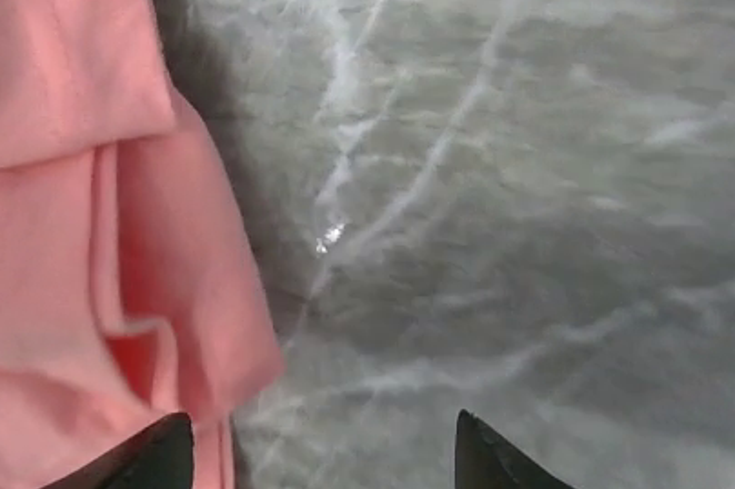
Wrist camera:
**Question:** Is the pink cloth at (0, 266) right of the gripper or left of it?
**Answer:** left

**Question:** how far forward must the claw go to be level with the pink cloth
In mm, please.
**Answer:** 26 mm

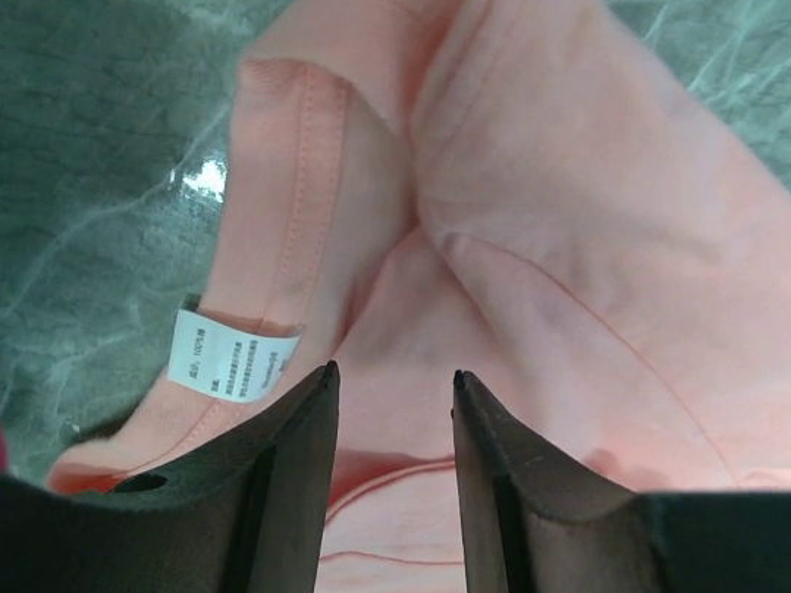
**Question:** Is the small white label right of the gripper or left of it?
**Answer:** left

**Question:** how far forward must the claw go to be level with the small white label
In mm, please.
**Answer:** 16 mm

